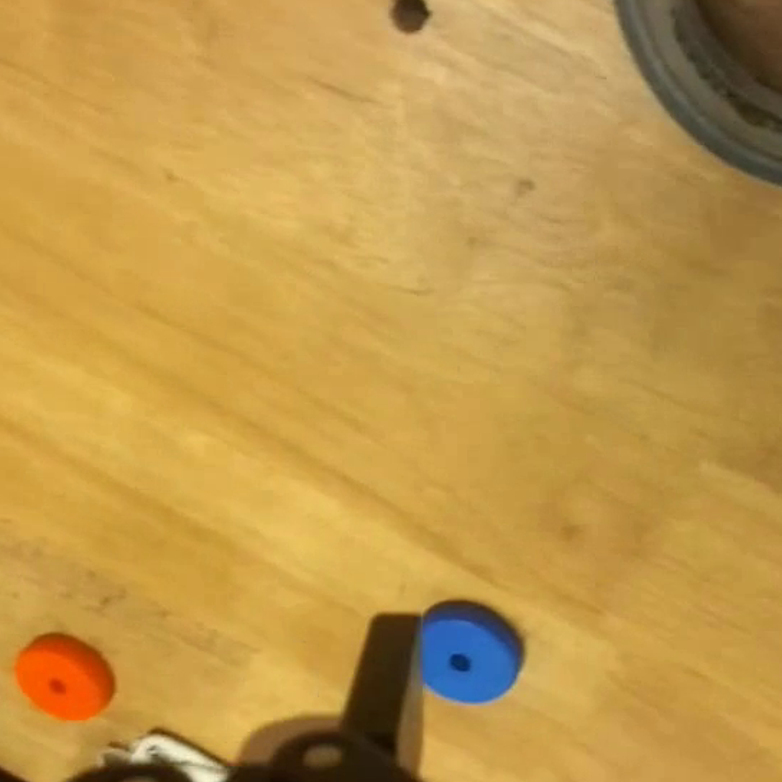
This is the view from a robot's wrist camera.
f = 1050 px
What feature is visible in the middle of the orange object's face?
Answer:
A small round hole or dimple.
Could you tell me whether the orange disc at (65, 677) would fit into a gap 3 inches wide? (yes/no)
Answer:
Yes
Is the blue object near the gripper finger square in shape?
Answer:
No, it is round.
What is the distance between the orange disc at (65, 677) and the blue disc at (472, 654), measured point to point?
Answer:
6.8 inches
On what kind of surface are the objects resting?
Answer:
A light brown wooden surface.
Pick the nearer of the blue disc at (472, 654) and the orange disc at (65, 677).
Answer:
The blue disc
